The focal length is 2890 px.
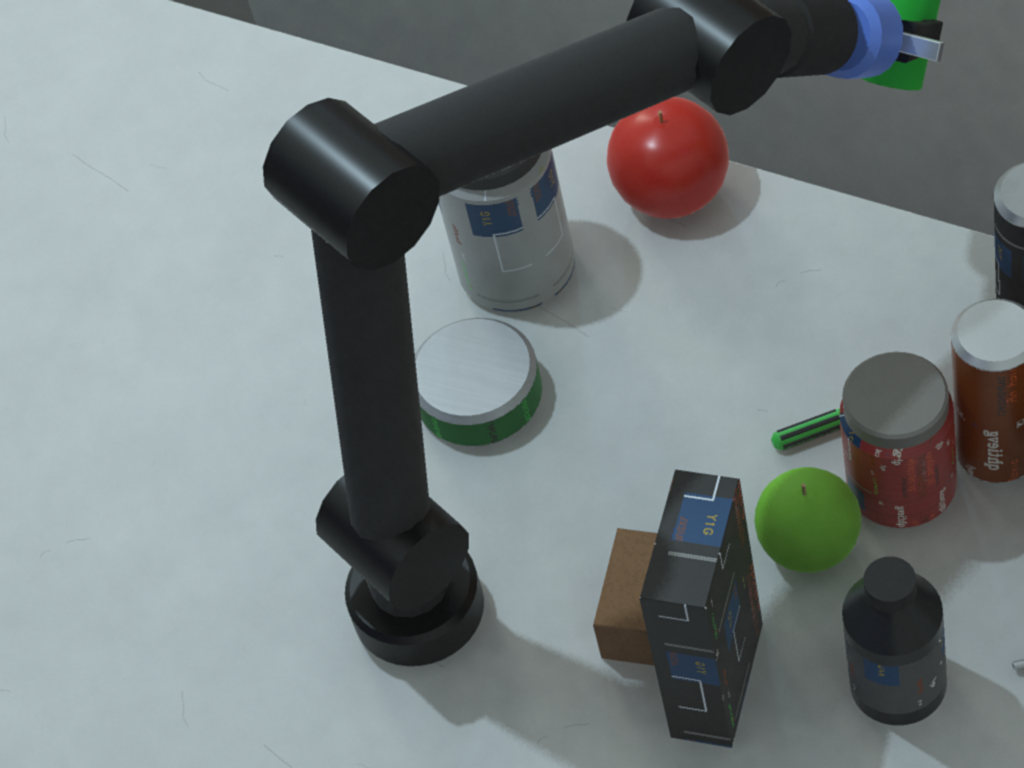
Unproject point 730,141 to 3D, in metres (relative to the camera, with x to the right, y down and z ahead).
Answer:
(0.198, -0.220, 2.619)

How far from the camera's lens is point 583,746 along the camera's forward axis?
1.765 metres

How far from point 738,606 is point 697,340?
0.270 m

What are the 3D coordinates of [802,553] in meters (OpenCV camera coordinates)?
(0.178, 0.104, 1.770)

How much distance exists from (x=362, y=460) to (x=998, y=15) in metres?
0.865

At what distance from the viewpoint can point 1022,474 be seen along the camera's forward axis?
1819mm

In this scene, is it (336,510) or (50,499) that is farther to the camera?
(50,499)

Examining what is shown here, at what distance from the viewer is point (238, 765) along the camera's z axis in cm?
179.4

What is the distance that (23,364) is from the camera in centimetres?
199.7

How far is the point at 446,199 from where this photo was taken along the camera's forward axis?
1.871 m

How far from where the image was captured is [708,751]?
1.751m

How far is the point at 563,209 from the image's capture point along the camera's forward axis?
1921 mm

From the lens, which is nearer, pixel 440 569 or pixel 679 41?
pixel 679 41

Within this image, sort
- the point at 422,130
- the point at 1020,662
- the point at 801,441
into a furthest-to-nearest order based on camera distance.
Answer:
the point at 801,441
the point at 1020,662
the point at 422,130

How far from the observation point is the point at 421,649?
70.61 inches

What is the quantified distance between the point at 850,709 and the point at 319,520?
34.2 cm

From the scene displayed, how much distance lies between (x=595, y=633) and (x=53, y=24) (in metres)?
0.708
